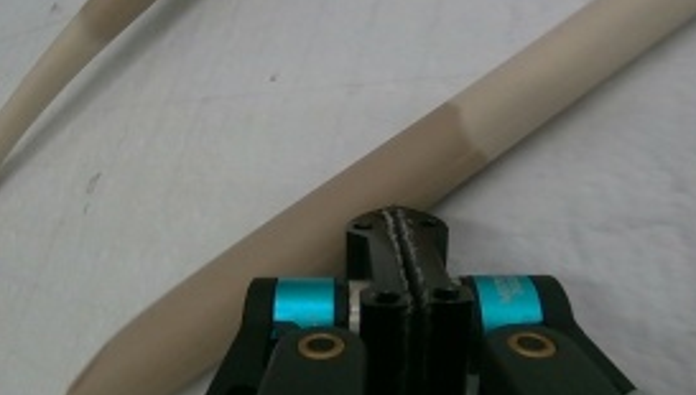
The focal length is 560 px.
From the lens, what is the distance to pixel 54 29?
0.279 metres

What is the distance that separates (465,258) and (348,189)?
2.6 cm

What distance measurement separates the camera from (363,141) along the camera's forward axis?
0.434ft

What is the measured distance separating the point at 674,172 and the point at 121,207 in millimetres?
156

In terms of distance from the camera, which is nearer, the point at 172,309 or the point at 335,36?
the point at 172,309

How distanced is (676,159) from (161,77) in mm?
164

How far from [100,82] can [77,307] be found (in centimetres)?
9.7

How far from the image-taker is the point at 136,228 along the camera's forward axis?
171mm

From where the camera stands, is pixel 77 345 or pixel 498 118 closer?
pixel 498 118

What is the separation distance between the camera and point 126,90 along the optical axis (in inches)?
8.24

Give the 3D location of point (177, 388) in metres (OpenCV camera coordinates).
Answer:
(-0.039, 0.044, 0.124)

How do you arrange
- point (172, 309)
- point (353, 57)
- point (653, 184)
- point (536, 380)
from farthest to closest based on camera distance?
point (353, 57) > point (172, 309) > point (653, 184) > point (536, 380)

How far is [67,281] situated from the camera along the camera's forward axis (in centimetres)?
18.2

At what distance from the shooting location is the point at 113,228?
178 millimetres

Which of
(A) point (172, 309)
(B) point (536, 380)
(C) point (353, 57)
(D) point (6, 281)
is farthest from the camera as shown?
(D) point (6, 281)

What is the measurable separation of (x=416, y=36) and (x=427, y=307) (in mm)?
83

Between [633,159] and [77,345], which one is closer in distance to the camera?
[633,159]

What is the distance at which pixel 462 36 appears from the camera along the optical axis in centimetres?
12.8

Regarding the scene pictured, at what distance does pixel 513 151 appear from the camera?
0.110 m

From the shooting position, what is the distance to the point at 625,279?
8.9cm

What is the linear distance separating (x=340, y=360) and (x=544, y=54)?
7.0 centimetres

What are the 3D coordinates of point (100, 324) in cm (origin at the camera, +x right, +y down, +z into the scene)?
(-7.4, 3.8, 16.1)

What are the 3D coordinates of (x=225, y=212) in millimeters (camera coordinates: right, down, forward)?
(-33, 4, 149)
